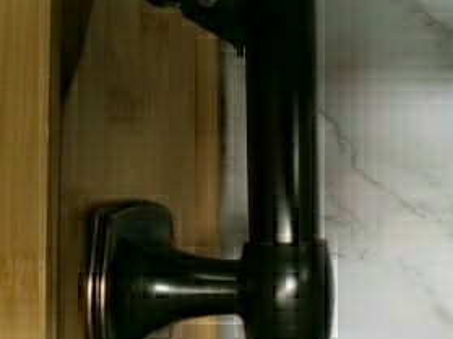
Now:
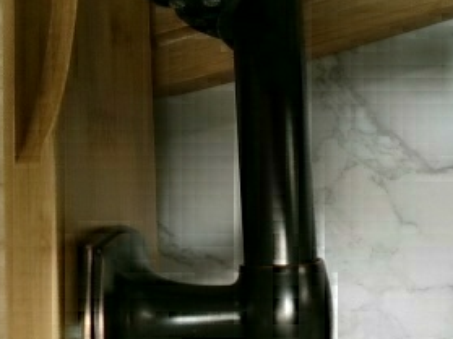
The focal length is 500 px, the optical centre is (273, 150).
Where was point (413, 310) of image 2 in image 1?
out of view
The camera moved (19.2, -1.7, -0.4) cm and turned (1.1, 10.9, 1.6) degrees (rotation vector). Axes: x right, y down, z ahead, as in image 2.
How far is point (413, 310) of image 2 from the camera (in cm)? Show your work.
Match in image 1: out of view, so can't triangulate
Depth by eye ≈ 22.6 cm
